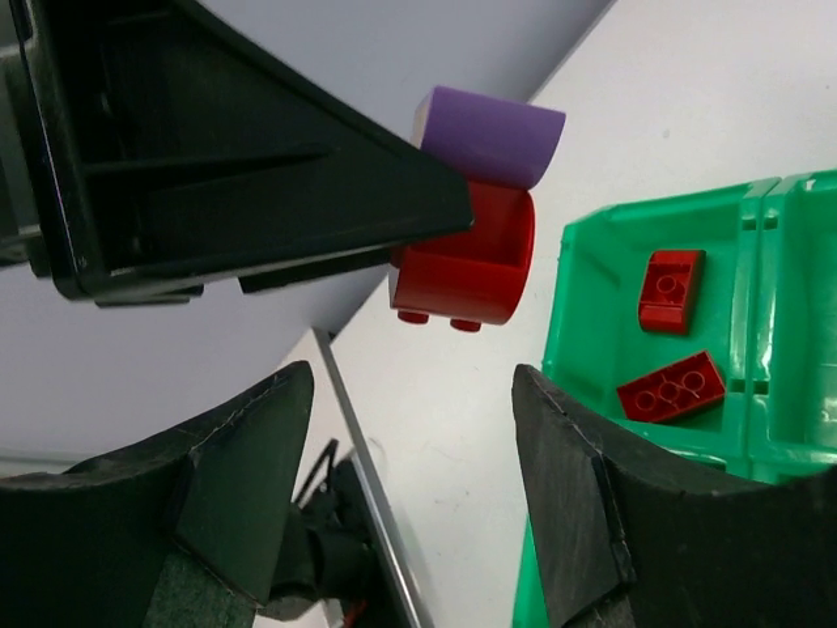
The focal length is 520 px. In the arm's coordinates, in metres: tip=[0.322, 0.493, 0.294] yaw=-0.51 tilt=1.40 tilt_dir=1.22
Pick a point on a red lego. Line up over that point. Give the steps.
Red lego: at (687, 386)
Spot straight below the gripper: (410, 375)
Offset right in the image ≈ 0.006 m
Offset up in the image ≈ 0.054 m (measured parallel to the ground, though from here the point appears below the landing spot)
Image right, in the arm's axes = (cos(yaw), sin(yaw)) = (cos(-0.51), sin(-0.51)) = (0.873, -0.488)
Image up, in the arm's axes = (-sin(yaw), cos(yaw)) = (0.488, 0.873)
Move = offset right × image right + offset up × image up = 0.006 × (0.873, -0.488) + 0.054 × (0.488, 0.873) = (0.032, 0.044) m
New position = tip + move = (0.322, 0.493) + (0.032, 0.044) = (0.354, 0.537) m
Length of the move = √(0.032² + 0.044²) = 0.054 m
Lined up before moving (within 0.02 m)? 0.054 ≥ 0.02, so no
